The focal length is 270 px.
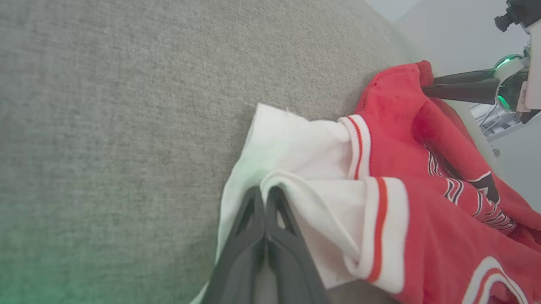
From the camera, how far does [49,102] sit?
0.232 ft

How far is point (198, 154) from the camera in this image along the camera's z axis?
0.09 meters

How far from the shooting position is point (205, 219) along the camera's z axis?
0.281 feet

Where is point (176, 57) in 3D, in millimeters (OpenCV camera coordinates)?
(-35, -35, 98)

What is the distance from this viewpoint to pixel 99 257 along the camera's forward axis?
2.67 inches

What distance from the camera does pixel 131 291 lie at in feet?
0.23

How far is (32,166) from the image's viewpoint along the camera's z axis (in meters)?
0.07

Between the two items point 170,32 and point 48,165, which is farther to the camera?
point 170,32

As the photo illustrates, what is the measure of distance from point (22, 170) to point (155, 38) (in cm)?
6.0

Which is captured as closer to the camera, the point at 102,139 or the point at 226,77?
the point at 102,139

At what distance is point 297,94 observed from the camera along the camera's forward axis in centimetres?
13.3

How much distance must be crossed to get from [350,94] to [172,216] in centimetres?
13.3

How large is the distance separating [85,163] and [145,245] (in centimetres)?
2.8

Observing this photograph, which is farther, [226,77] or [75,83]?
[226,77]

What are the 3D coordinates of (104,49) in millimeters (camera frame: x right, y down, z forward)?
(-54, -33, 84)

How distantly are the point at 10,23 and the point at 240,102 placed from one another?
0.243ft

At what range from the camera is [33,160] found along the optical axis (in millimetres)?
65

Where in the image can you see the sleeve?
[301, 152]
